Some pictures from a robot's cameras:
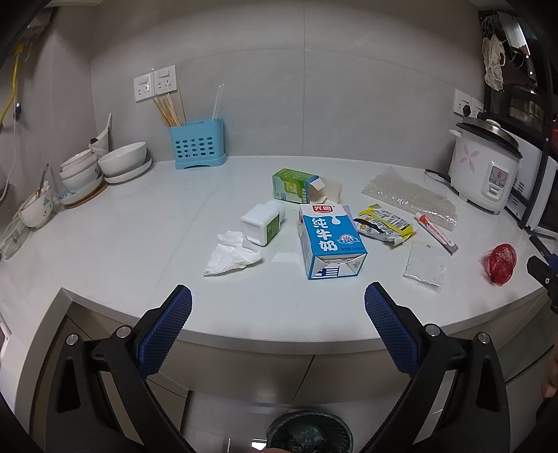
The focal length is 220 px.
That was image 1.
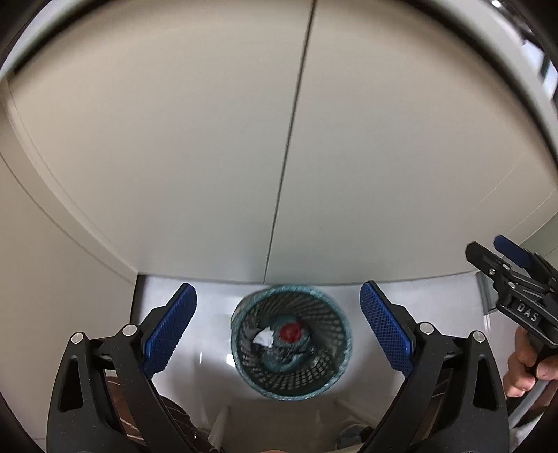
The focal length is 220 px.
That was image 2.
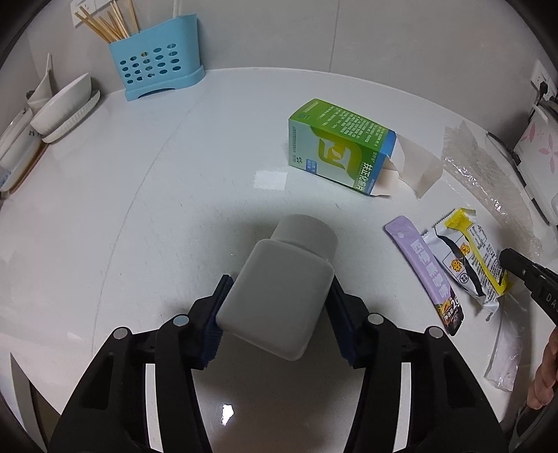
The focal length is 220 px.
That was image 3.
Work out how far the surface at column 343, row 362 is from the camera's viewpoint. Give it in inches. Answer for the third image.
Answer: 4.1
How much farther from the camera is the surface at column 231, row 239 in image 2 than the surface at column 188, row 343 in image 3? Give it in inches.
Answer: 12.8
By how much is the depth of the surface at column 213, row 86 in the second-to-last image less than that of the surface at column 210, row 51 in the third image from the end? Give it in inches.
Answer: 11.2
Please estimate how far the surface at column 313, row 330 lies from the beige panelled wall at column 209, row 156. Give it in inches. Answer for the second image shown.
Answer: 22.5
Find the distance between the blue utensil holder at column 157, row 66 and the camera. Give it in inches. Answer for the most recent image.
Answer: 9.1
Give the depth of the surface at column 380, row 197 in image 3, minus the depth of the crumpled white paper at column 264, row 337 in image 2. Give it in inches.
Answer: -18.0
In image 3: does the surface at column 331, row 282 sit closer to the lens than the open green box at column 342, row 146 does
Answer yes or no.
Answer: yes
